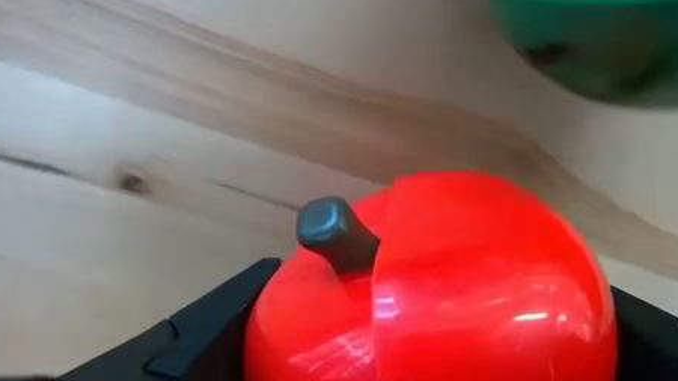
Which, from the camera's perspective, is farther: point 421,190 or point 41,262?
point 41,262

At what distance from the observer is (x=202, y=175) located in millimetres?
111

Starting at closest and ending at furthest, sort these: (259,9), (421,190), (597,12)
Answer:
(597,12), (421,190), (259,9)

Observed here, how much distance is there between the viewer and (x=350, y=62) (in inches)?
4.17

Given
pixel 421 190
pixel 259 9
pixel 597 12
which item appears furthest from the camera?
pixel 259 9

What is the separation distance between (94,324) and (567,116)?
0.405ft

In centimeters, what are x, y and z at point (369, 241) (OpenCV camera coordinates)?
(0.5, 0.7, 7.0)

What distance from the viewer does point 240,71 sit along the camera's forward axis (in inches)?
4.17

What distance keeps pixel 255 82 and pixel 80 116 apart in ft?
0.124

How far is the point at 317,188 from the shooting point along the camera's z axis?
0.370ft

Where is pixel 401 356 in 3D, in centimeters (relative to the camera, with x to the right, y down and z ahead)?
(0.8, 2.1, 6.1)

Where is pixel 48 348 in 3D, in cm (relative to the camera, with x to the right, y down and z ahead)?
(-7.0, 3.9, 12.3)

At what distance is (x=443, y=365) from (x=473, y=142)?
6.3 centimetres

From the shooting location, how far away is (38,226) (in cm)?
11.4

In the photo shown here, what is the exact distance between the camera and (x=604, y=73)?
0.065 m

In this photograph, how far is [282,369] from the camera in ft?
0.220

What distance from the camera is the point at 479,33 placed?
0.105 metres

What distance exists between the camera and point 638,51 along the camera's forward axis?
0.197ft

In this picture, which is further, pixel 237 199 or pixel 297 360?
pixel 237 199

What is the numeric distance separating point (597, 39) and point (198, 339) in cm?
6.8

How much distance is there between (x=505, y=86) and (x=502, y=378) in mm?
70

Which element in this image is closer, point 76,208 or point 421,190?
point 421,190

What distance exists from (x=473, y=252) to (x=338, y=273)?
2.0 cm
